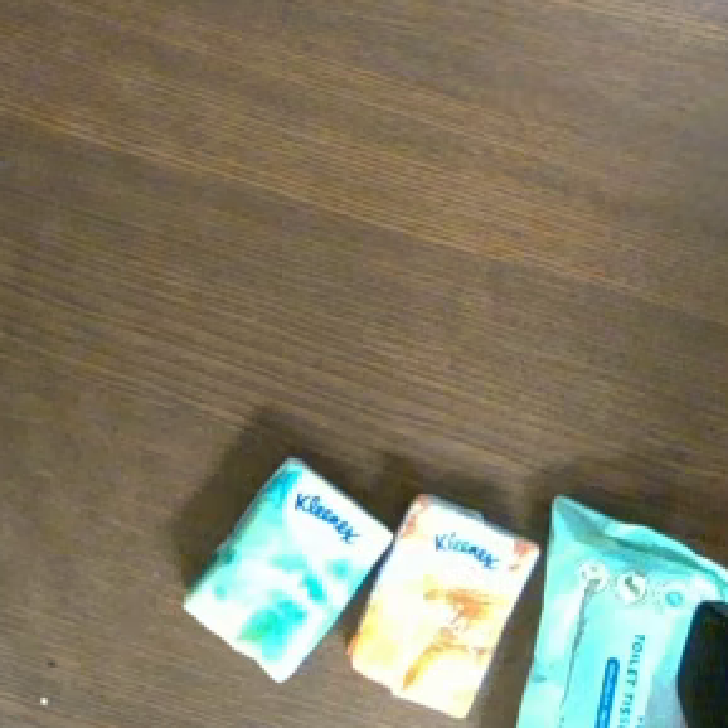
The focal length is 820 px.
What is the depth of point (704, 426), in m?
0.351
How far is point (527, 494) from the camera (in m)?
0.353
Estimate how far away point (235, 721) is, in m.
0.353
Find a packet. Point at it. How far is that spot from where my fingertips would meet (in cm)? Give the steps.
Where the fingertips would meet: pixel (278, 654), depth: about 9.5 cm
Packet: pixel (301, 550), depth: about 32.7 cm
Forward = object depth - fingertip depth = 32.7 - 9.5 = 23.2 cm
Right of the fingertips: about 0.7 cm
Down from the fingertips: about 4.0 cm
Distance = sqrt(forward^2 + right^2 + down^2) = sqrt(23.2^2 + 0.7^2 + 4.0^2) = 23.6 cm
